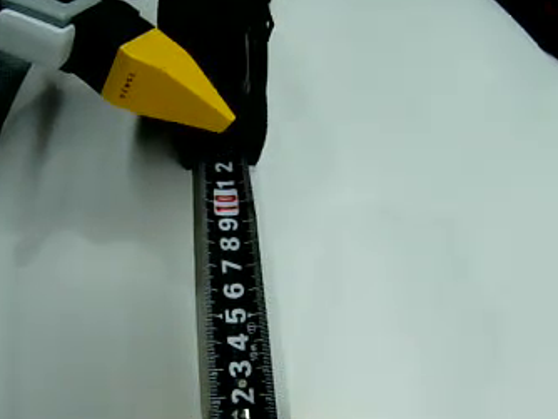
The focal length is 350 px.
Operator: Estimate the camera's range to the point at (253, 167). Answer in a sentence.
Robot: In camera coordinates, the point at (253, 167) has a depth of 17.7 centimetres.
Operator: Which is nearest the camera out of the point at (393, 124) and the point at (423, 259)? Answer in a sentence.
Robot: The point at (393, 124) and the point at (423, 259) differ in depth, and the closer of them is the point at (423, 259).
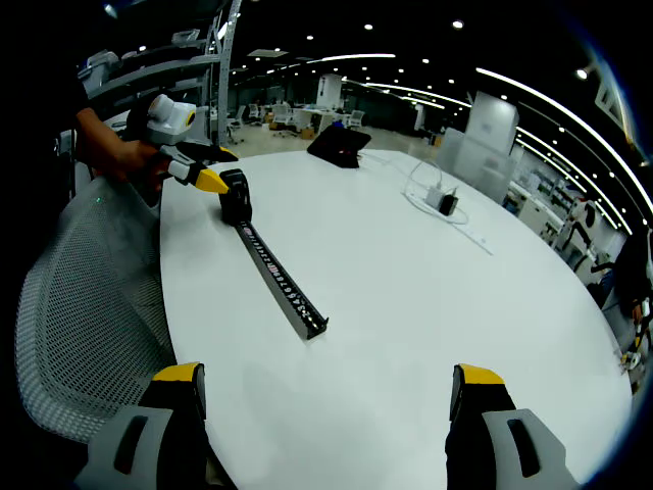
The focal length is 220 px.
Operator: Estimate the camera's range to the point at (271, 192). Answer in a sentence.
Robot: In camera coordinates, the point at (271, 192) has a depth of 44.0 centimetres.
Operator: Which is nearest the camera out of the point at (189, 185) and the point at (303, 348)? Answer in a sentence.
Robot: The point at (189, 185) and the point at (303, 348) differ in depth, and the closer of them is the point at (303, 348).
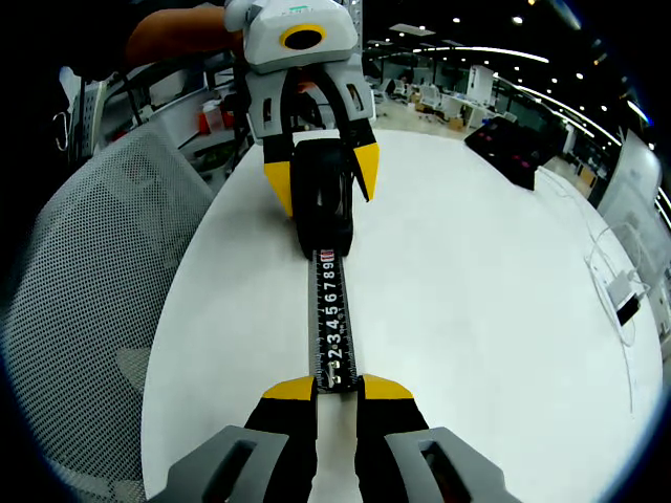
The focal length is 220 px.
Operator: Estimate the camera's range to the point at (515, 202). Answer in a sentence.
Robot: In camera coordinates, the point at (515, 202) has a depth of 26.8 centimetres.
Operator: Which is nearest the camera out of the point at (403, 84) and the point at (172, 215)? Answer in a sentence.
Robot: The point at (403, 84) and the point at (172, 215) differ in depth, and the closer of them is the point at (172, 215).
